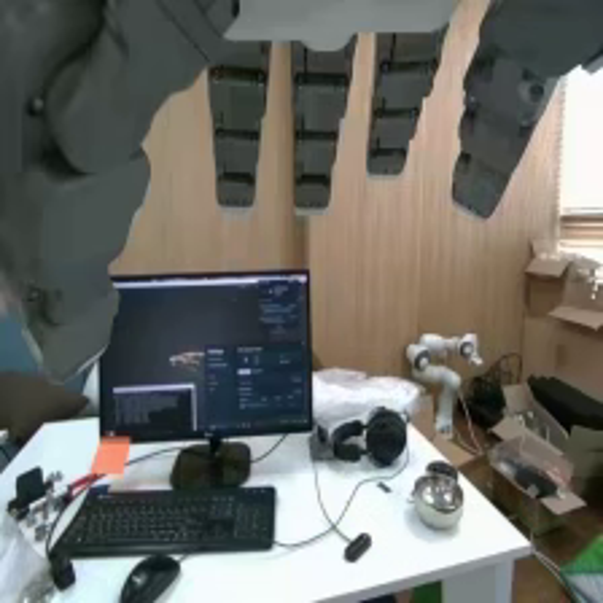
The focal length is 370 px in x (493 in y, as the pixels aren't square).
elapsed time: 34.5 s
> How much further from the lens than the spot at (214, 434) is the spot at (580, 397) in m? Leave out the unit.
1.26
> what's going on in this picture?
a grey robotic hand hangs over a white desk with a monitor, keyboard, mouse and headphones, with a white robot arm and cardboard boxes in the background.
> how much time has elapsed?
34.5 seconds have elapsed.
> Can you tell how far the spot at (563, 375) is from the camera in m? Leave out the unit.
2.83
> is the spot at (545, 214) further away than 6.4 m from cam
No
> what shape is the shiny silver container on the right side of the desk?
rounded, like a small pot
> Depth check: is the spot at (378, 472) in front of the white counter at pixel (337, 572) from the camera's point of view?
No
